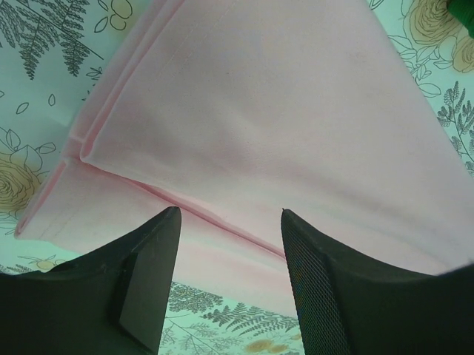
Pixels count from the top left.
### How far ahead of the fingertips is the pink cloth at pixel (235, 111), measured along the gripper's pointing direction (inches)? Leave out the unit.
2.2

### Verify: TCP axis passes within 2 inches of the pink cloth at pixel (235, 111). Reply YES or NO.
YES

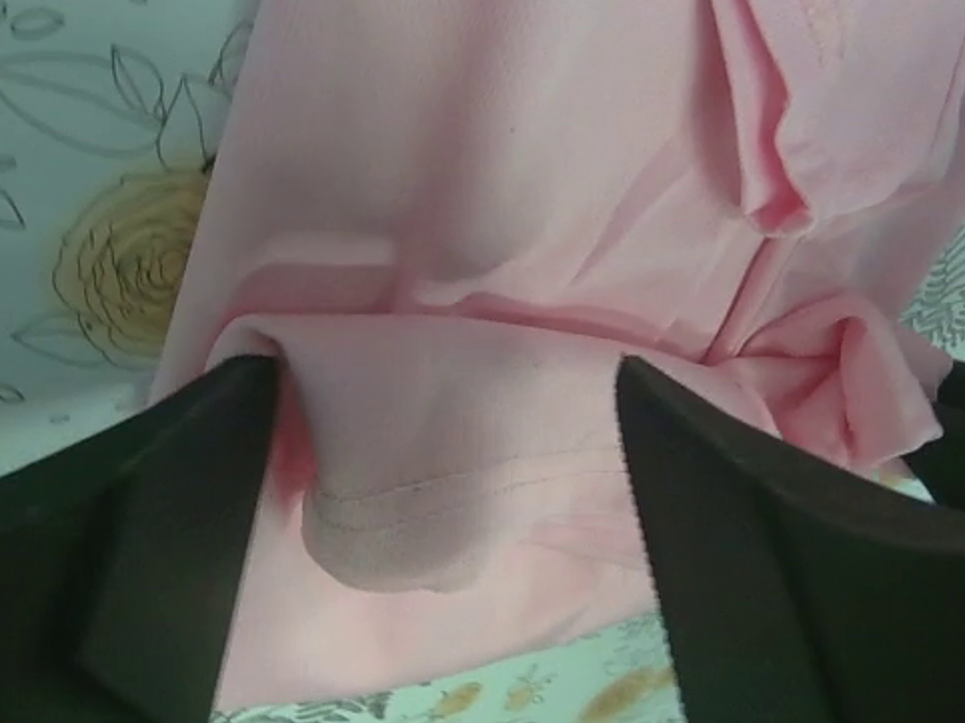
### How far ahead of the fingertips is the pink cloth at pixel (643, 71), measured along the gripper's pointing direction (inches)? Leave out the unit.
1.9

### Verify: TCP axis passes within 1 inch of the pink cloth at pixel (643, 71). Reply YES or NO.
NO

